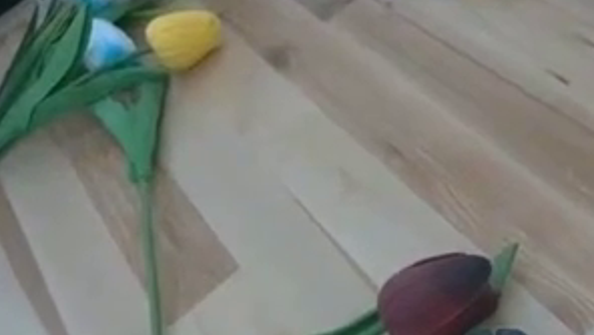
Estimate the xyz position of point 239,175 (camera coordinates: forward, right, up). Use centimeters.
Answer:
(37.5, -2.9, -0.5)

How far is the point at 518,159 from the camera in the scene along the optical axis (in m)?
0.296

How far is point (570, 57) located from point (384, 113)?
0.334 ft

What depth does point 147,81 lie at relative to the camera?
1.479 feet

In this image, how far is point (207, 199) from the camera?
0.374 metres

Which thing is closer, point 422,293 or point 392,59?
point 422,293

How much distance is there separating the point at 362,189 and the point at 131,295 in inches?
5.21

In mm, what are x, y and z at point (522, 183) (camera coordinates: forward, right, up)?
(287, 103, -7)

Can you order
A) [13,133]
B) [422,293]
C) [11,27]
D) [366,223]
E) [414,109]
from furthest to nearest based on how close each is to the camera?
[11,27] > [13,133] > [414,109] > [366,223] > [422,293]

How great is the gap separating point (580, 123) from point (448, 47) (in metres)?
0.098

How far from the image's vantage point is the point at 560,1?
348 millimetres

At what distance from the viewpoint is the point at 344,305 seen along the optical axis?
11.46 inches

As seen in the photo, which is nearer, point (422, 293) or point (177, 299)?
point (422, 293)

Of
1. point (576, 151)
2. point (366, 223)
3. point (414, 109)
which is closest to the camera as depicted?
point (576, 151)

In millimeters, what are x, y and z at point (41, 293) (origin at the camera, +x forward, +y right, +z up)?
(387, -137, -71)

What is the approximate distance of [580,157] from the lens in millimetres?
281

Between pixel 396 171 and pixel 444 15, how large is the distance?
11.3 centimetres

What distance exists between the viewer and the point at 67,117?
48.5cm

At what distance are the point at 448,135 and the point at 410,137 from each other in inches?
0.81

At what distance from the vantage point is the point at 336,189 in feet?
1.104

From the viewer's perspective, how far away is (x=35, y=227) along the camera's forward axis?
0.426 m

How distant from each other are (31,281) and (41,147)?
11.2 cm

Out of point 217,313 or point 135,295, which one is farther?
point 135,295
